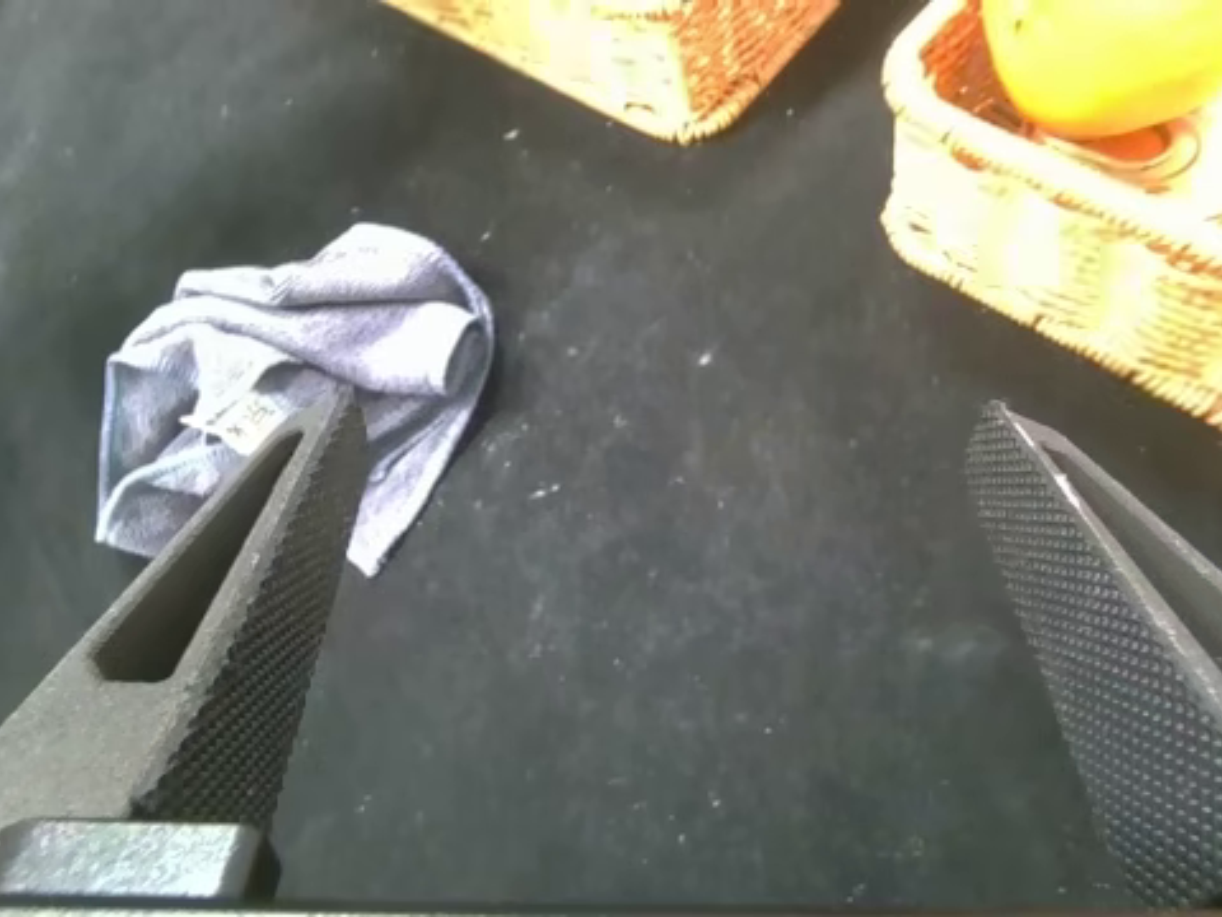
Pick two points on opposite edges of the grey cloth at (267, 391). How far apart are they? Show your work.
Physical size ≈ 13.4 cm
Endpoints: (108, 378), (471, 408)
Apparent size = √((471 − 108)² + (408 − 378)²) = 364 px
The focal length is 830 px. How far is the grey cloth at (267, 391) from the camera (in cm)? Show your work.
Distance from the camera = focal length × physical size / apparent size = 830 × 13.4 / 364 = 30.6 cm
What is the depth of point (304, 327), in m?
0.295
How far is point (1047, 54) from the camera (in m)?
0.213
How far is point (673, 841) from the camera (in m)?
0.237
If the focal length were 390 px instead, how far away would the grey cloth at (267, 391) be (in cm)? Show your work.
Distance from the camera = focal length × physical size / apparent size = 390 × 13.4 / 364 = 14.4 cm
